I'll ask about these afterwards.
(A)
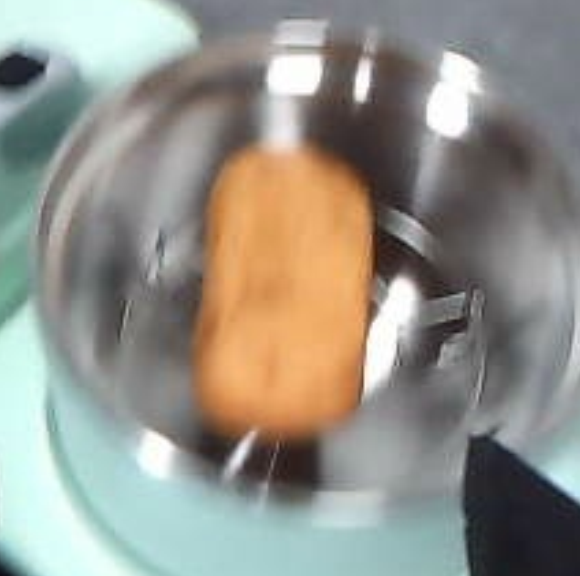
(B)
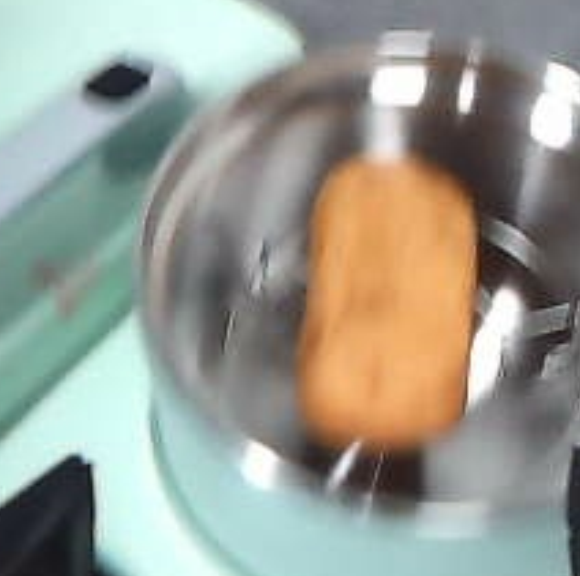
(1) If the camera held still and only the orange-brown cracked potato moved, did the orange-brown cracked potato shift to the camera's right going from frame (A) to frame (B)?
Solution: yes
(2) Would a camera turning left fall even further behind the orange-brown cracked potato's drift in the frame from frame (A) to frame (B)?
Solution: yes
